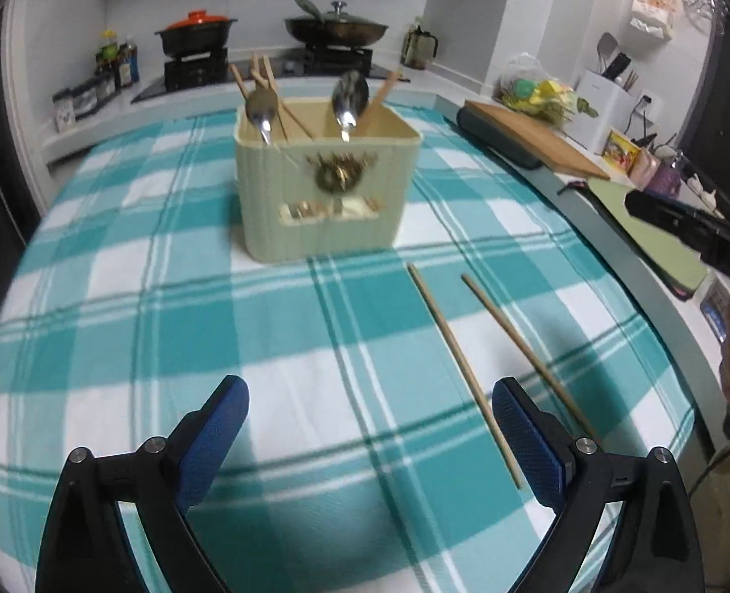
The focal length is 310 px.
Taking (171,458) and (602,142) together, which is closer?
(171,458)

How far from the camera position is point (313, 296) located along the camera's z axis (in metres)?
0.274

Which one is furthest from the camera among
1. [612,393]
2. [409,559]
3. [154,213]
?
[154,213]

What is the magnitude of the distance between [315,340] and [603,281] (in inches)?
16.10

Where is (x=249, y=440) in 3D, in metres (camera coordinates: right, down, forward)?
(-0.079, 0.099, 0.186)

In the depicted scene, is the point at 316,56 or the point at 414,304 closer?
the point at 414,304

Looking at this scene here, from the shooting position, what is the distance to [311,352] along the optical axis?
0.783 feet

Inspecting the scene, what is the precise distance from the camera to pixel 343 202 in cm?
26.2

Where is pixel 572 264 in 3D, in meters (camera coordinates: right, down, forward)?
(0.292, -0.044, 0.368)

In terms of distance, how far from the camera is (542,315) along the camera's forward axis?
11.74 inches

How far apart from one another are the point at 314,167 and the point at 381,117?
0.138 m

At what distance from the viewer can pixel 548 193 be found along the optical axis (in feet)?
1.480

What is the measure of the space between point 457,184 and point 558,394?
13.17 inches

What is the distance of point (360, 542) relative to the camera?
15.1 centimetres

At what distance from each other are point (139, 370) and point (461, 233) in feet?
1.216

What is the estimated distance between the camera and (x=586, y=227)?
394 millimetres

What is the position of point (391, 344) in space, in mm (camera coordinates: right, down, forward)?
(22, 39, 254)

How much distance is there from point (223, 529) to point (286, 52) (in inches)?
51.60

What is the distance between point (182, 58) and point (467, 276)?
0.957 m

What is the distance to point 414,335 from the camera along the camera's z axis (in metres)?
0.263

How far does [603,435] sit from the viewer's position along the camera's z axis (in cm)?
21.0

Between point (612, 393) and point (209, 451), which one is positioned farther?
point (612, 393)

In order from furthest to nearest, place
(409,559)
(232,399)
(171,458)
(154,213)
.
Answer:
(154,213)
(409,559)
(232,399)
(171,458)
